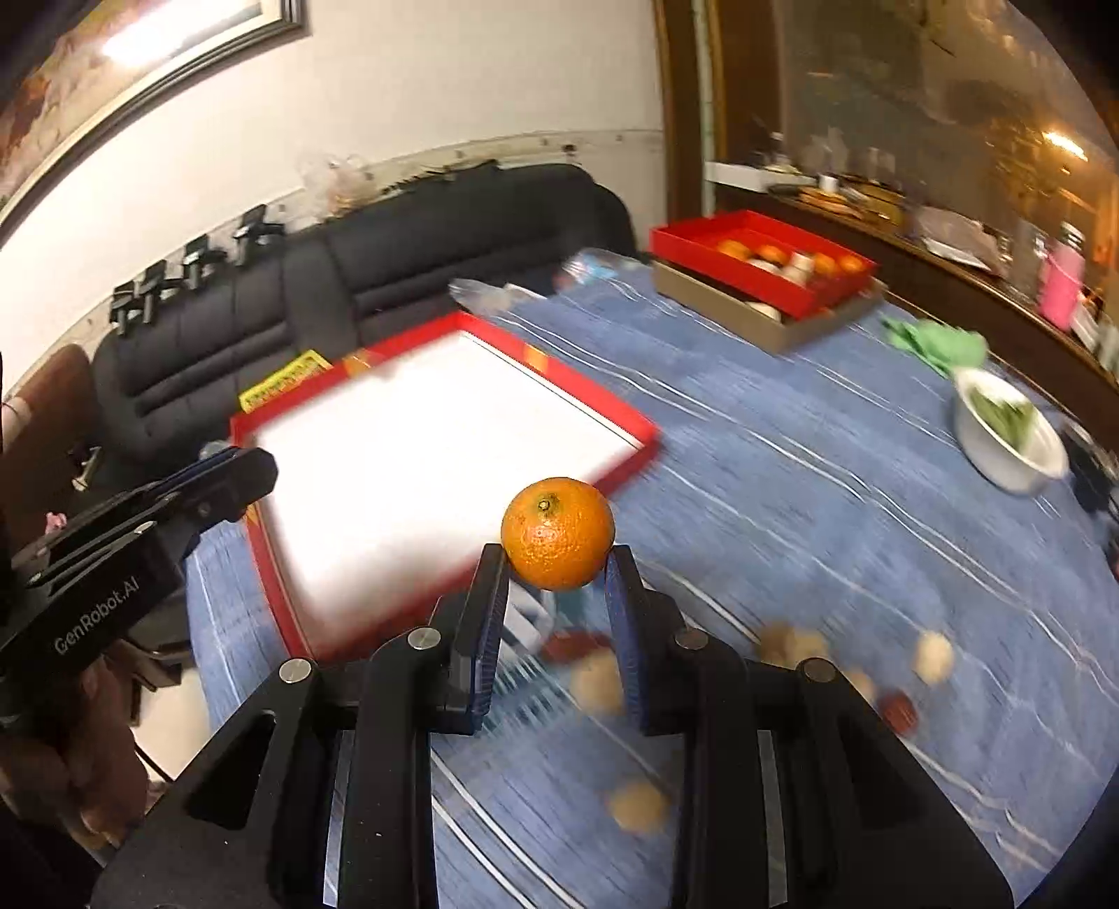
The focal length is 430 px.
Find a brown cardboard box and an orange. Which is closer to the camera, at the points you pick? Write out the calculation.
Brown cardboard box: pixel (775, 335), depth ≈ 37.4 cm
Orange: pixel (557, 525), depth ≈ 11.1 cm
Comparison: 11.1 < 37.4
Answer: orange
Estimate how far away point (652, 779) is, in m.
0.15
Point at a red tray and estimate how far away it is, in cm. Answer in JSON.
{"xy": [689, 244], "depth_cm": 44.7}
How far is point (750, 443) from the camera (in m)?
0.30
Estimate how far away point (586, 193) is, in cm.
114.5
